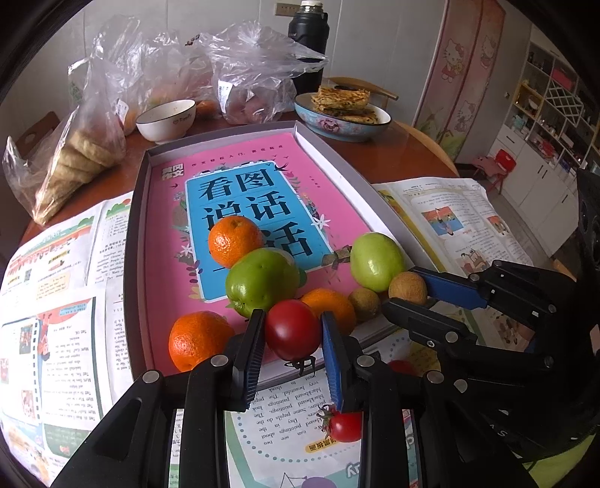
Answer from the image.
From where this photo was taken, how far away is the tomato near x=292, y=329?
In camera coordinates, the tomato near x=292, y=329 has a depth of 10.4 centimetres.
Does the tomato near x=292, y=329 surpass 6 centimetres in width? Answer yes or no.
No.
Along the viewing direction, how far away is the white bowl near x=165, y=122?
The image puts the white bowl near x=165, y=122 at a depth of 27.8 centimetres.
